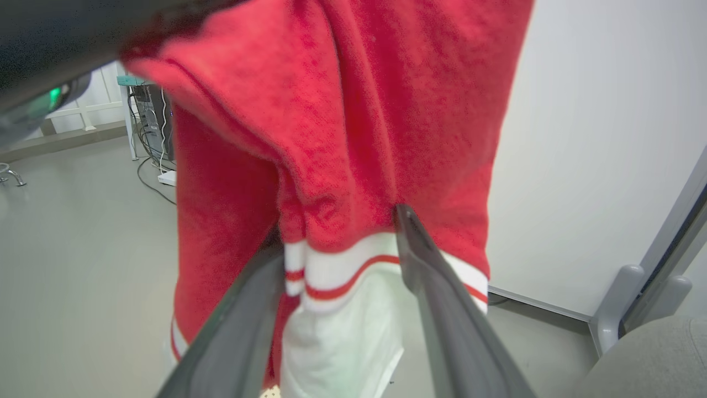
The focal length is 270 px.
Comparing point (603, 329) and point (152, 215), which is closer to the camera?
point (603, 329)

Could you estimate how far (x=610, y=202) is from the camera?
0.507 m

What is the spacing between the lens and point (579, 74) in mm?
454

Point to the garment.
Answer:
[353, 110]

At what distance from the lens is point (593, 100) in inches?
18.06

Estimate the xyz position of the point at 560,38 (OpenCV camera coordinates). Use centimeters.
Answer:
(36.0, -27.1, 44.6)

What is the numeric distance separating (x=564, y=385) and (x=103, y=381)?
99.0 cm

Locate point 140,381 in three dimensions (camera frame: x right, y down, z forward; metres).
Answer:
(-0.447, 0.391, 0.544)

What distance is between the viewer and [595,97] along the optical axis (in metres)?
0.456

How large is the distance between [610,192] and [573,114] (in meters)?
0.171

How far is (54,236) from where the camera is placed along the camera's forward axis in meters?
0.980

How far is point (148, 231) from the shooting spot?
3.323 ft

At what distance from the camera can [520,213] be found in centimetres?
59.4

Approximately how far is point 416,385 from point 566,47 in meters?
0.703

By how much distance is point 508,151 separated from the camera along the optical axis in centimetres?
55.6

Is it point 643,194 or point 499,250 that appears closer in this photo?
point 643,194

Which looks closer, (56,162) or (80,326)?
(80,326)
